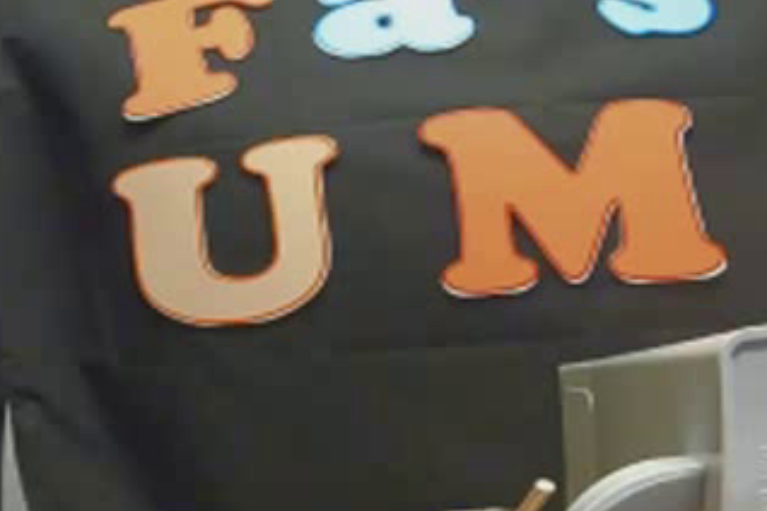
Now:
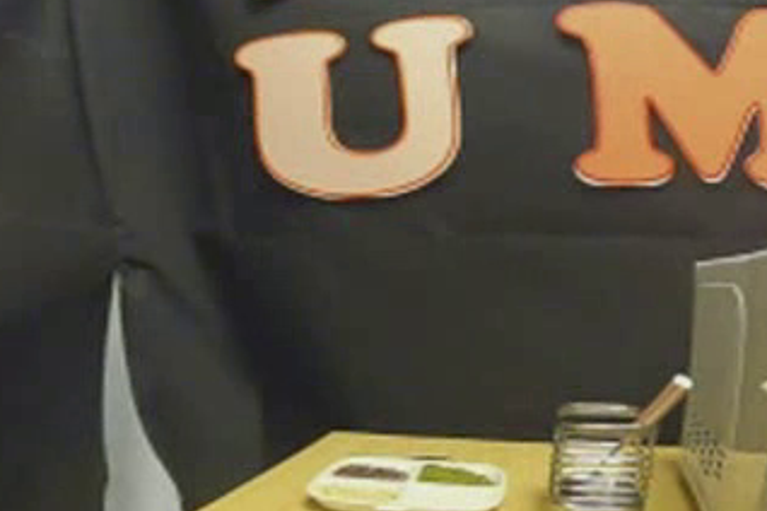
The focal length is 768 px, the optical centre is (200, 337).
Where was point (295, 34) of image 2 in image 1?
[169, 161]
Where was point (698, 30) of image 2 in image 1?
[556, 130]
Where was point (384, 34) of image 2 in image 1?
[254, 157]
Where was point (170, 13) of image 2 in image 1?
[50, 139]
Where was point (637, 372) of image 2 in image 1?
[513, 475]
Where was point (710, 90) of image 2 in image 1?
[569, 190]
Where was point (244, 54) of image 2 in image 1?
[121, 182]
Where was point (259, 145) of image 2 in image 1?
[138, 275]
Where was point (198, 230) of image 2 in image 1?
[85, 359]
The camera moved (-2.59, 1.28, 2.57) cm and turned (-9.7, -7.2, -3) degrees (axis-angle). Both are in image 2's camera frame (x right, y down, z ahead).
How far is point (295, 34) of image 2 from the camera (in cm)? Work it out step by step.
Match in image 1: (169, 161)
Lens distortion: too large to triangulate
Depth by eye ≈ 105.0 cm
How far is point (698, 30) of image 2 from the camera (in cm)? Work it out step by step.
Match in image 1: (556, 130)
Lens distortion: too large to triangulate
Depth by eye ≈ 77.5 cm
